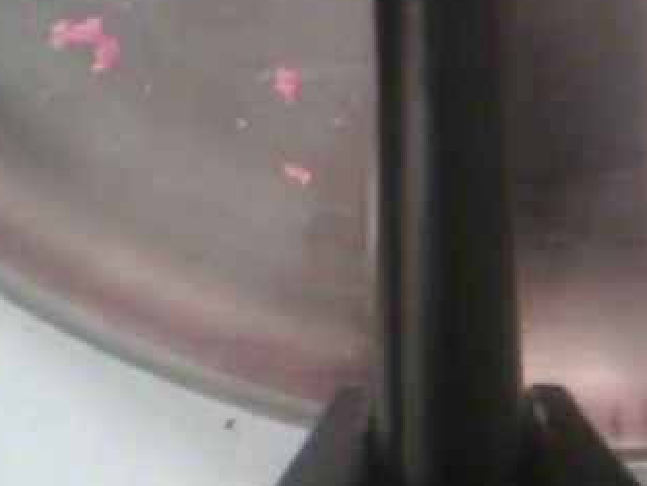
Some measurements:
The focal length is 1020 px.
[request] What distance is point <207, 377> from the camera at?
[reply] Approximately 13.3 cm.
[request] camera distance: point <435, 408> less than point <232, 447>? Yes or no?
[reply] Yes
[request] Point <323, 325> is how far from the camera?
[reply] 12.9 cm from the camera.
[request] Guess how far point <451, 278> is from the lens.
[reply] Depth: 10.8 cm.
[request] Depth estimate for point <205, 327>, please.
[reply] It's 13.2 cm away.
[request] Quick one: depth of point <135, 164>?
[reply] About 13.1 cm from the camera.
